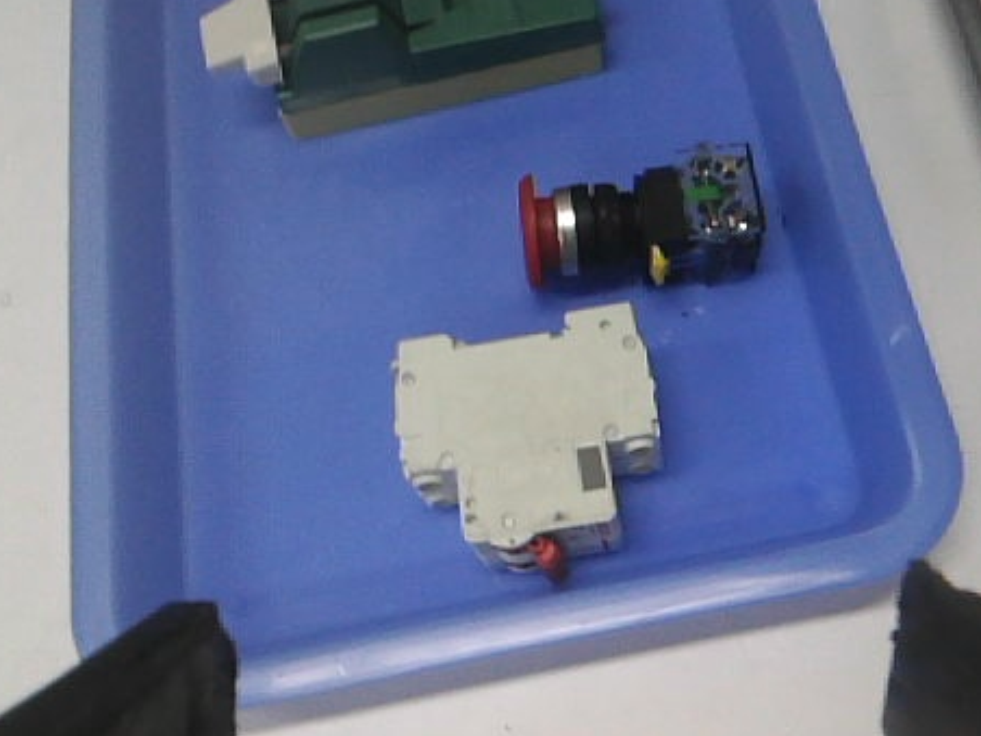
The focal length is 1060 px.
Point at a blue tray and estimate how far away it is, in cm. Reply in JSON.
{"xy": [259, 265], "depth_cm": 38.2}
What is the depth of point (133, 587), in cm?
32.2
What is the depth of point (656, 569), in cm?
32.0
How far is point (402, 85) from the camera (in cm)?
38.4
